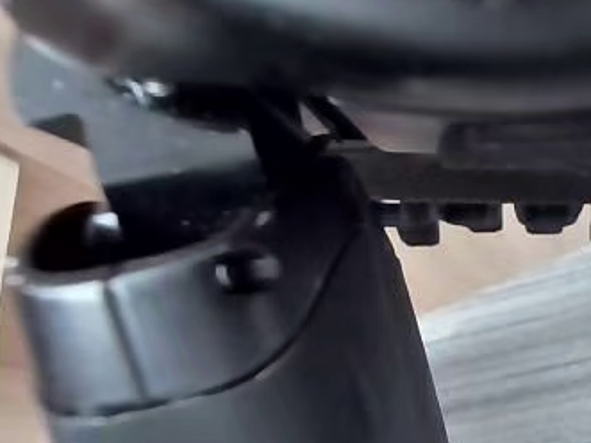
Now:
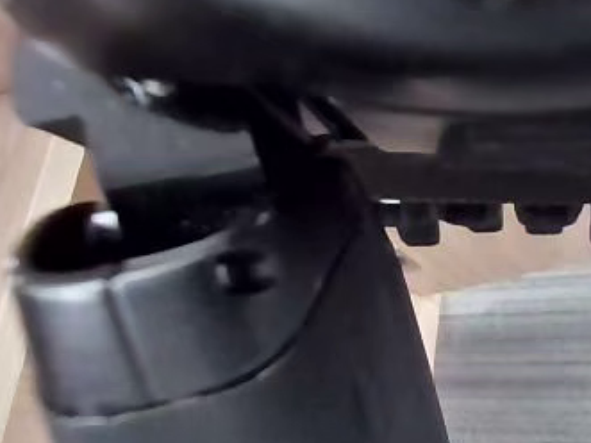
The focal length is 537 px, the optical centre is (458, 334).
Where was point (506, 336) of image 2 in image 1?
[476, 353]
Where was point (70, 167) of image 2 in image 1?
out of view
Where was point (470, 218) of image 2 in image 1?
on the gripper
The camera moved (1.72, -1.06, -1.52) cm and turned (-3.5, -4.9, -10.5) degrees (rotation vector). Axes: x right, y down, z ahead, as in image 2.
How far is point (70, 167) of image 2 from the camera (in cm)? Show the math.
In image 1: out of view, so can't triangulate
Depth by eye ≈ 27.8 cm
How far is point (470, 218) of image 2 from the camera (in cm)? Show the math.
In image 1: it moves with the camera, so can't triangulate
Depth by eye ≈ 9.6 cm
